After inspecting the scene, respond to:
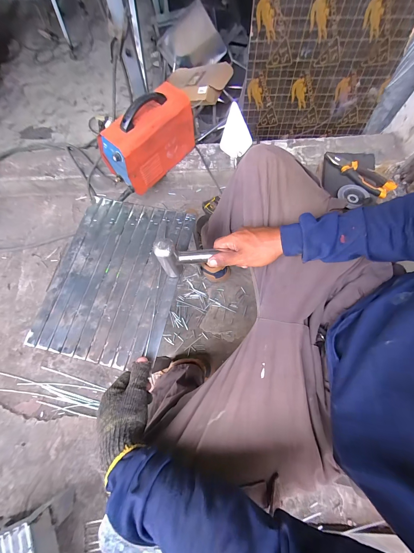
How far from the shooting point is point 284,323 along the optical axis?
1.240 ft

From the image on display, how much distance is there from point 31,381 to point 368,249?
1035 millimetres

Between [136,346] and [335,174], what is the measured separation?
696 mm

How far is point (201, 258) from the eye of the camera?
416mm

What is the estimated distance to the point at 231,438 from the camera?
31.3cm

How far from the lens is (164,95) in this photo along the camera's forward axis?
753 millimetres

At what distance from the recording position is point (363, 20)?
713 mm

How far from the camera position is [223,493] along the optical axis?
0.777ft

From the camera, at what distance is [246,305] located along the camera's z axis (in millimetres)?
829

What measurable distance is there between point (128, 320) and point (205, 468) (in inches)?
10.61

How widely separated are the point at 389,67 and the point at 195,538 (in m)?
1.355

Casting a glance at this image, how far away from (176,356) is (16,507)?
2.046 feet

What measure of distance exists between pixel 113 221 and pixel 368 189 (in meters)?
0.657

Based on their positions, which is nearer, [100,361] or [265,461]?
[265,461]

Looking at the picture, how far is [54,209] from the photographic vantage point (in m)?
0.992

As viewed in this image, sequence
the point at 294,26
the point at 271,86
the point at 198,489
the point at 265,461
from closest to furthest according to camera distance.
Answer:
the point at 198,489 → the point at 265,461 → the point at 294,26 → the point at 271,86

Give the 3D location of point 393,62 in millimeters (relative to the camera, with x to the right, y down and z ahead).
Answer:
(671, -767, 812)

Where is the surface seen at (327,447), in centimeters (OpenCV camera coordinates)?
(17.4, 24.5, 32.6)

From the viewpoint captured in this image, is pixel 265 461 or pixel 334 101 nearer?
pixel 265 461

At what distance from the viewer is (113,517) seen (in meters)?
0.247

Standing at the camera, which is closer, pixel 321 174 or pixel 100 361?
pixel 100 361

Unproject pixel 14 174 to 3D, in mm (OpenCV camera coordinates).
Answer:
(-771, -410, 906)

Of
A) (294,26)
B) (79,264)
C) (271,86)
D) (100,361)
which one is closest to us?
(100,361)
